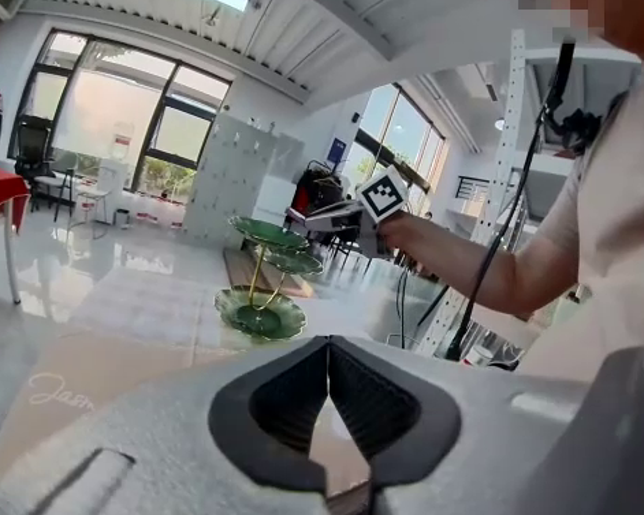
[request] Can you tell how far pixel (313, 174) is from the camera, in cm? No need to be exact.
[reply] 321 centimeters
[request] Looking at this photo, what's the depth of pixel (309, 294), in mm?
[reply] 2288 millimeters
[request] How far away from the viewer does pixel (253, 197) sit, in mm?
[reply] 2848 millimeters
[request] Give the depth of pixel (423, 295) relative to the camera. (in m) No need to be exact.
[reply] 3.47 meters
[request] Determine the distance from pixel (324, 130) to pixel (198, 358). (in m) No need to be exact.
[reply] 3.89 meters
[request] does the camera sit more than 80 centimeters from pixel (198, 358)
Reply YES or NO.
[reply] NO
